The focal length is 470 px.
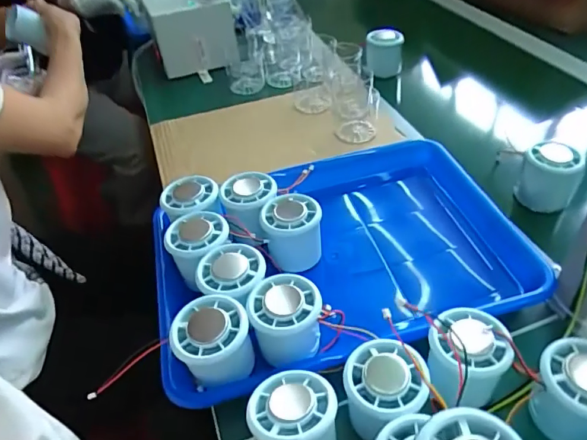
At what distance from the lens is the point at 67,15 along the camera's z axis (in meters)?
0.727

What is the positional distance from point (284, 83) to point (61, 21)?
0.338 meters

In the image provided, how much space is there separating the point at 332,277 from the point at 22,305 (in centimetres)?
37.7

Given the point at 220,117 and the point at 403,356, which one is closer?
the point at 403,356

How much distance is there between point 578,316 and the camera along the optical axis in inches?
14.62

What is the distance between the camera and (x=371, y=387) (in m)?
0.310

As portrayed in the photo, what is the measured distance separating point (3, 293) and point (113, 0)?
1.868 ft

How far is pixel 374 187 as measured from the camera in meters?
0.551

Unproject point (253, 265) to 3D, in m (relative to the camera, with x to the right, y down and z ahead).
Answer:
(-0.033, 0.038, 0.391)

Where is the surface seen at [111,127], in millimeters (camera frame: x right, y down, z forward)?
(-468, -238, 1233)

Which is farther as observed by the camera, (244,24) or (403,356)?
(244,24)

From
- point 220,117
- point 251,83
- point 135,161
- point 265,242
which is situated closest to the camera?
point 265,242

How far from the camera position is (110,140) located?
124.0cm

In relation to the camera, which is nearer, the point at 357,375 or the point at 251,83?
the point at 357,375

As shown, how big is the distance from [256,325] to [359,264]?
0.144 m

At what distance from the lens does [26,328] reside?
56.3 cm

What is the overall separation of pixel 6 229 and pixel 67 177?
0.648 metres

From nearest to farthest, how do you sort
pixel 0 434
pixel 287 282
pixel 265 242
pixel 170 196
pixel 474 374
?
1. pixel 0 434
2. pixel 474 374
3. pixel 287 282
4. pixel 265 242
5. pixel 170 196

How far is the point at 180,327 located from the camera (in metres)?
0.352

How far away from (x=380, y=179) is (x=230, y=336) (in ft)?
0.934

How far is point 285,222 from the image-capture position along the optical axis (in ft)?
1.379

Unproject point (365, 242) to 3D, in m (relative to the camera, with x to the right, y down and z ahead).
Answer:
(0.074, 0.023, 0.475)

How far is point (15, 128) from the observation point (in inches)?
20.57
